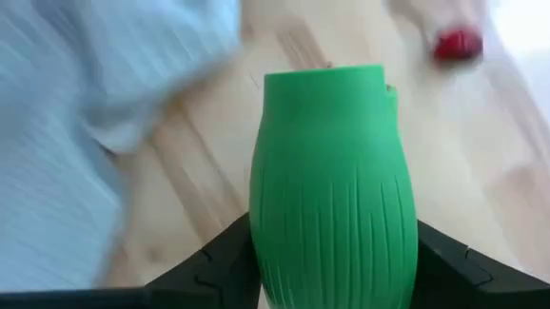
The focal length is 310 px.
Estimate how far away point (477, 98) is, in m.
0.176
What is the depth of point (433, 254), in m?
0.074
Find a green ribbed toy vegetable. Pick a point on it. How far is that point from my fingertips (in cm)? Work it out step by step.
Where the fingertips would meet: at (333, 223), depth ≈ 10.9 cm
Green ribbed toy vegetable: at (333, 215), depth ≈ 6.9 cm
Ahead = object depth − fingertip depth = 6.9 − 10.9 = -4.0 cm
Right of the fingertips ≈ -0.4 cm
Down from the fingertips ≈ -0.9 cm
Straight-line distance = √(ahead² + right² + down²) = √((-4.0)² + (-0.4)² + (-0.9)²) = 4.1 cm
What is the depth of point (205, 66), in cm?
13.3
